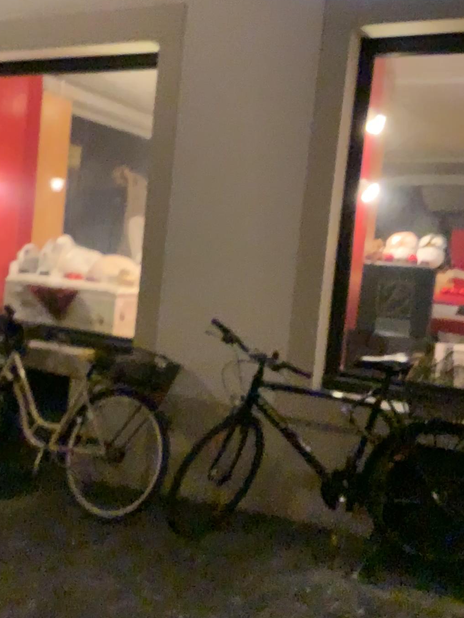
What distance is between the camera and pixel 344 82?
12.5 feet

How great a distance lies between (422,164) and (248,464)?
1.84m

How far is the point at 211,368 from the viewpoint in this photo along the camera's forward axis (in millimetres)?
4177

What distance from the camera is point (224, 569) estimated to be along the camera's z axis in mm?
3405

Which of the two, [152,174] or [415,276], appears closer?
[415,276]

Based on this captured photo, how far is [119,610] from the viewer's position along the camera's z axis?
2.96m

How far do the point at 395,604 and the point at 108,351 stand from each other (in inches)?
86.2

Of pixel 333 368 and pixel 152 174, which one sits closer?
pixel 333 368

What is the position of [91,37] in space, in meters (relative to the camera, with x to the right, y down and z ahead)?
(-0.88, -1.70, 4.53)

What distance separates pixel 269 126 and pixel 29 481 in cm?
264

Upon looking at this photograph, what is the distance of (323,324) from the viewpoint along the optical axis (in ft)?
12.6

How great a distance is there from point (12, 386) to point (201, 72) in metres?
2.21

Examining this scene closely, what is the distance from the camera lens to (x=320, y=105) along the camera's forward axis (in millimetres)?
3894

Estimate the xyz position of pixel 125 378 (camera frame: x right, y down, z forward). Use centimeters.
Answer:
(-60, 40, 413)

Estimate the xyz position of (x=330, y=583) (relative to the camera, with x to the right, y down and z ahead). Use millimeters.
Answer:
(437, 1222, 3289)

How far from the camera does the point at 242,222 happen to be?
411cm

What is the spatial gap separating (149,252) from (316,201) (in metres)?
1.06

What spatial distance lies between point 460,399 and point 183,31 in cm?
258

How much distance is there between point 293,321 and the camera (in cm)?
401

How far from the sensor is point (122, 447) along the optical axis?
4408mm
